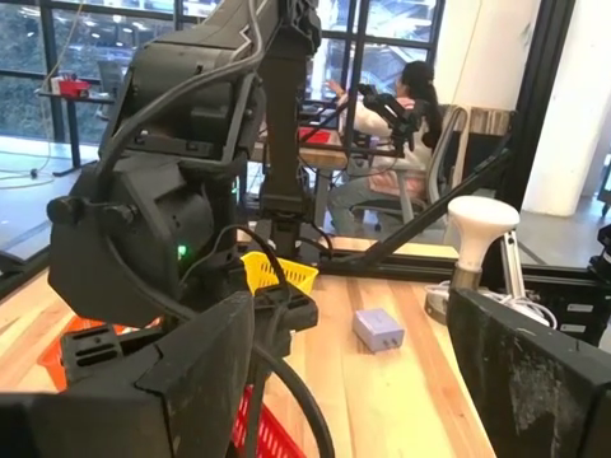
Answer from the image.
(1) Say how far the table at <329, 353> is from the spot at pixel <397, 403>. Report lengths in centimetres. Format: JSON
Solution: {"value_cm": 10.5}
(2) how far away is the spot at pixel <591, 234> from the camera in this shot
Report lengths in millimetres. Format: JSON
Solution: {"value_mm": 3426}
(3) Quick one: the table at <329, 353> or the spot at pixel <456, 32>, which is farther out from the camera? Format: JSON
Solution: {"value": "spot at pixel <456, 32>"}
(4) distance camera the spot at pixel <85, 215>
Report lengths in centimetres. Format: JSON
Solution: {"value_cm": 18.4}
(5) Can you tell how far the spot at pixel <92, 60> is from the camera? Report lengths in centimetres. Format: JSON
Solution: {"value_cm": 385.5}
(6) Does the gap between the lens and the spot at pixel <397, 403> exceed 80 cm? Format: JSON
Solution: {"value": false}
